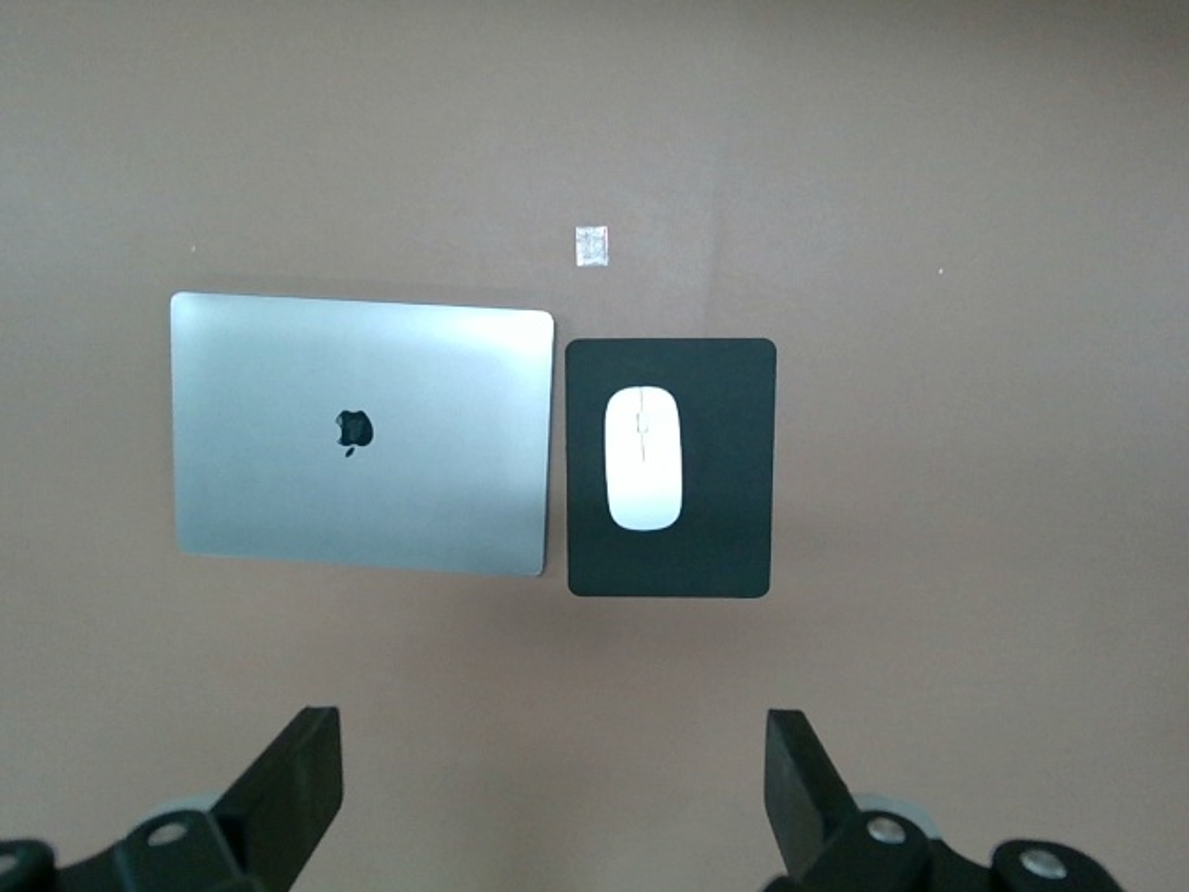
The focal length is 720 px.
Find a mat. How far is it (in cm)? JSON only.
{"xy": [725, 541], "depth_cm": 57.7}
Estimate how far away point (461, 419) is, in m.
0.56
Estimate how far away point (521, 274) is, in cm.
55.5
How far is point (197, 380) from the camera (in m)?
0.57
